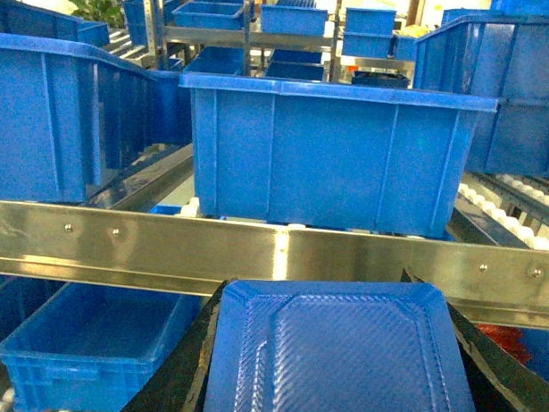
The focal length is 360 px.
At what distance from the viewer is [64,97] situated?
1.276 ft

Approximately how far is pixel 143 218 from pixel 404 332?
0.38 meters

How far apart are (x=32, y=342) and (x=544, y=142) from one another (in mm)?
1213

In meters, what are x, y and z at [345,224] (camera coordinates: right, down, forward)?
(0.087, 0.023, 0.439)

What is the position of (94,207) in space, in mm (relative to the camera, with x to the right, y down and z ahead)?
(-208, 2, 422)

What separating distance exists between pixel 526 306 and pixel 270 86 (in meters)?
0.37

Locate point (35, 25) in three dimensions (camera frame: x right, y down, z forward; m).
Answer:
(-0.675, -0.510, 1.047)

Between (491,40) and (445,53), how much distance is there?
0.393 ft

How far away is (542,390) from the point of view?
0.06 metres

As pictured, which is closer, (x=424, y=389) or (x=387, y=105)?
(x=424, y=389)

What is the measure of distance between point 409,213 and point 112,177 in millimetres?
394

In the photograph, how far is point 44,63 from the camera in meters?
0.37

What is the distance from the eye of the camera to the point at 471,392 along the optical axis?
2.58 inches

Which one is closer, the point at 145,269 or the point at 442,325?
the point at 442,325

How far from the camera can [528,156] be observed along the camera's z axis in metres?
0.79

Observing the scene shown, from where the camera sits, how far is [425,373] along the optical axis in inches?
2.78

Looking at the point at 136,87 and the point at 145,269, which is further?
the point at 136,87

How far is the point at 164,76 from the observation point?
32.77 inches

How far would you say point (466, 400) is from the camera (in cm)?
6.6

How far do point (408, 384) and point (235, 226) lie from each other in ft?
1.10

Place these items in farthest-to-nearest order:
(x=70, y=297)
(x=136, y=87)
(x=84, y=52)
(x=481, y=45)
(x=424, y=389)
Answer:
(x=70, y=297) > (x=481, y=45) > (x=136, y=87) > (x=84, y=52) > (x=424, y=389)

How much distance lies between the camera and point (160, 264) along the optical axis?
419 millimetres

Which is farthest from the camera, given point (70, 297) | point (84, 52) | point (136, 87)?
point (70, 297)
